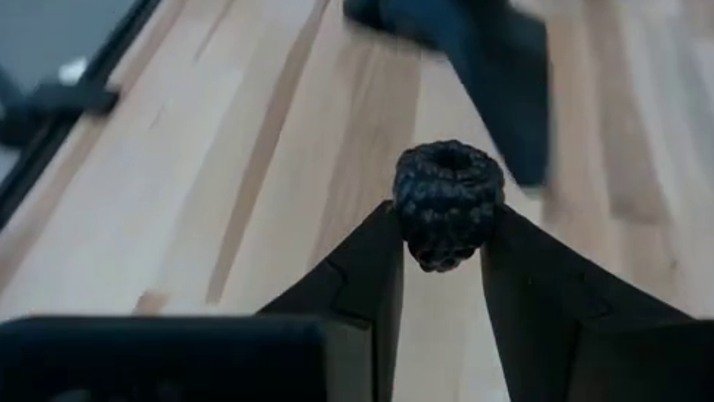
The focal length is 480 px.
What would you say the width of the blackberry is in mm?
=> 22mm
